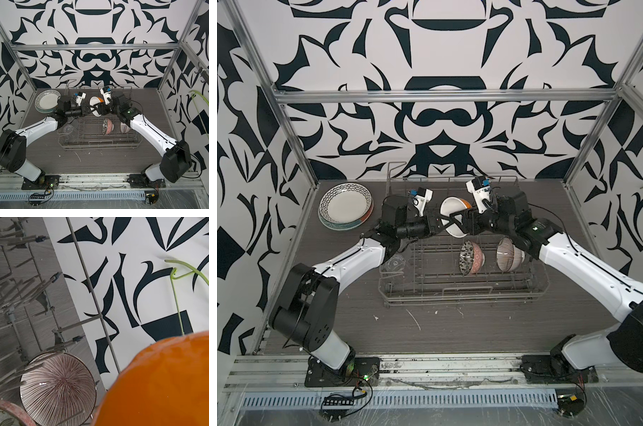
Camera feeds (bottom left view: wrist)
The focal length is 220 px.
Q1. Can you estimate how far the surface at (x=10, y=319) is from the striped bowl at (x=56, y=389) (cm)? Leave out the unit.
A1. 14.9

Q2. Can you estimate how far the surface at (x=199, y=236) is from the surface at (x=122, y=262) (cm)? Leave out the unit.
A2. 20.5

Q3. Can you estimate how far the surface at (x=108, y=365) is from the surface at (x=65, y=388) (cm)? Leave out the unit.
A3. 39.7

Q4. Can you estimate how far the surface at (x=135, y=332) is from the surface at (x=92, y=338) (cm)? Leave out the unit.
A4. 14.3

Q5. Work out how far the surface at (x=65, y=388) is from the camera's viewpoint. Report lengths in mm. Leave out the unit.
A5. 351

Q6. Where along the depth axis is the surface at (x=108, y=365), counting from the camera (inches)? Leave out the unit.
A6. 29.1

